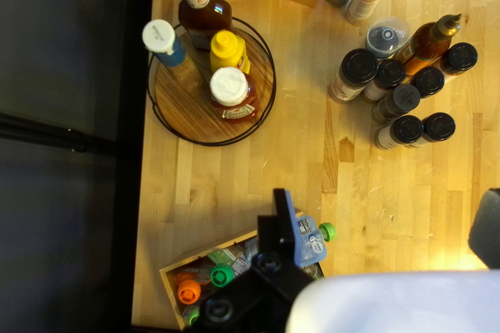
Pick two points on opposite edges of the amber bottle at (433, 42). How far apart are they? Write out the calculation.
Actual size ≈ 5.5 cm
Opposite edges: (420, 26), (442, 54)
Size in pixels = √((442 − 420)² + (54 − 26)²) = 36 px
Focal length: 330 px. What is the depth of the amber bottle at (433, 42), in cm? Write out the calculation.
Distance from the camera = focal length × actual size ÷ size in pixels = 330 × 5.5 ÷ 36 = 50.4 cm
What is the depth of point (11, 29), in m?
0.545
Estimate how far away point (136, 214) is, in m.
0.939
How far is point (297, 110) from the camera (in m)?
0.639
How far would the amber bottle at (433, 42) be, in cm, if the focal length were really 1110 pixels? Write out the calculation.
Distance from the camera = focal length × actual size ÷ size in pixels = 1110 × 5.5 ÷ 36 = 169.6 cm
